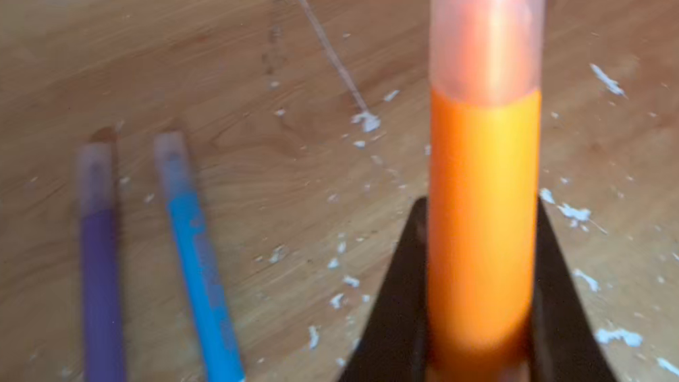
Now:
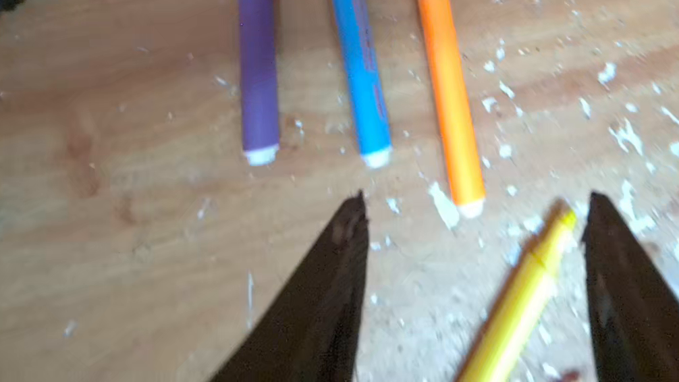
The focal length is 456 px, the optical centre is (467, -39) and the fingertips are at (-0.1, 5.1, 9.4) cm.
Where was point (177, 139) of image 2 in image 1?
out of view
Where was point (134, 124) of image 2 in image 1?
out of view
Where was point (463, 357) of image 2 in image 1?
out of view
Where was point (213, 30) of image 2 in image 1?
[59, 319]
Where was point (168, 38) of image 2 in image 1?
[9, 345]
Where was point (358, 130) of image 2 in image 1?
[209, 374]
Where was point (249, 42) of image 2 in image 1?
[93, 321]
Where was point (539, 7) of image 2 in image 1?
[371, 192]
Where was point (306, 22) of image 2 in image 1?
[154, 279]
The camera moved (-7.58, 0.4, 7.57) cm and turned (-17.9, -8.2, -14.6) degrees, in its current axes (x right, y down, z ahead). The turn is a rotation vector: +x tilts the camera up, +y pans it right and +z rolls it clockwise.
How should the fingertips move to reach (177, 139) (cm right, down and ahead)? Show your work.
In image 1: out of view, so can't triangulate
Depth by eye ≈ 21.2 cm
Right of the camera ≈ -13.5 cm
Down from the camera ≈ 7.8 cm
Offset = (right, down, depth) - fingertips = (-13.5, 7.8, 21.2) - (-0.1, 5.1, 9.4) = (-13.4, 2.7, 11.8) cm
Would closing now pinch that exact spot? no
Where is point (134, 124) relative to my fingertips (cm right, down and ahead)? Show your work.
In image 1: out of view, so can't triangulate
Depth by eye ≈ 21.1 cm
Right of the camera ≈ -15.5 cm
Down from the camera ≈ 7.1 cm
Offset = (right, down, depth) - fingertips = (-15.5, 7.1, 21.1) - (-0.1, 5.1, 9.4) = (-15.4, 2.0, 11.7) cm
Would closing now pinch that exact spot? no
